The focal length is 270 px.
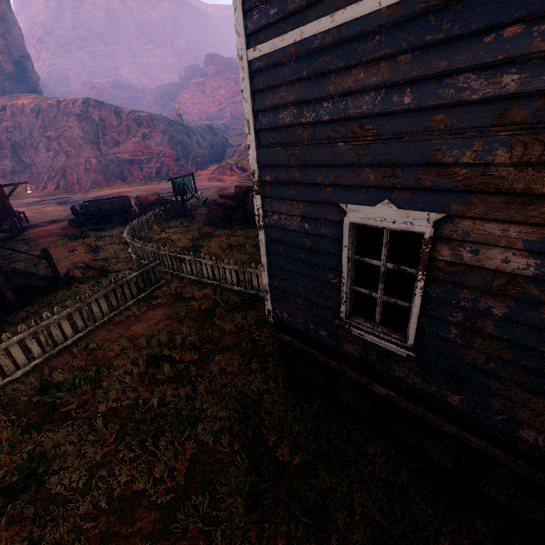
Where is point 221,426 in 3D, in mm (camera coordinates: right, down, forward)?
(-835, 2532, 4488)

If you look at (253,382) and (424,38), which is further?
(253,382)

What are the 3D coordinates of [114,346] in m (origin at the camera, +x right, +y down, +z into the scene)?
(-3.74, 1.75, 6.46)

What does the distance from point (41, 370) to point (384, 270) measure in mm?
7216

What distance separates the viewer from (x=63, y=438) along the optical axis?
14.4 feet

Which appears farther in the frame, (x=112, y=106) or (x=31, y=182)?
(x=112, y=106)

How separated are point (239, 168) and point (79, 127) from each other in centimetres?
2772

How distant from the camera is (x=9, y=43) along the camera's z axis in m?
53.3

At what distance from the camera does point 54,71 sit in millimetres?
79438

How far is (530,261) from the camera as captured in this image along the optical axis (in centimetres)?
216

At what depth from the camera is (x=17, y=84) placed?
5553 centimetres

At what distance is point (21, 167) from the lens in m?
42.1

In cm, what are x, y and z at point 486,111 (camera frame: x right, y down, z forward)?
(159, -120, 203)

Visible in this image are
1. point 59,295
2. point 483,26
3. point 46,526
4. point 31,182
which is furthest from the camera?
point 31,182

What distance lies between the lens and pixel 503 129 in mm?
2002

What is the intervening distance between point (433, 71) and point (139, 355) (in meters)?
6.71

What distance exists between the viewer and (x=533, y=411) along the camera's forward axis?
254 centimetres

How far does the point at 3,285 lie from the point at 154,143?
4193cm

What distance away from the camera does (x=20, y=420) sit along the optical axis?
15.9ft

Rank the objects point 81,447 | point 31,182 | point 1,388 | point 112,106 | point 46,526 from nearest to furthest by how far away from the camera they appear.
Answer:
point 46,526 → point 81,447 → point 1,388 → point 31,182 → point 112,106

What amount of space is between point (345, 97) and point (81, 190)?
45.2 metres

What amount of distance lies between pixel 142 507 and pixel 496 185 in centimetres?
524

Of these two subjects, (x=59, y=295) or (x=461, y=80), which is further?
(x=59, y=295)
